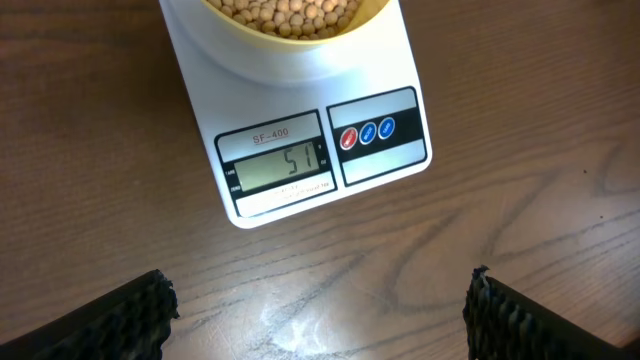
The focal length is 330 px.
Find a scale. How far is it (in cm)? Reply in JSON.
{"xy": [312, 118], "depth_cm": 20.9}
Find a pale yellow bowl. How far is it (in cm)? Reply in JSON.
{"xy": [283, 45], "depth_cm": 14.8}
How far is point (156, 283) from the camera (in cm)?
9.3
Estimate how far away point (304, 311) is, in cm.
23.2
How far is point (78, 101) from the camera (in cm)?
19.4
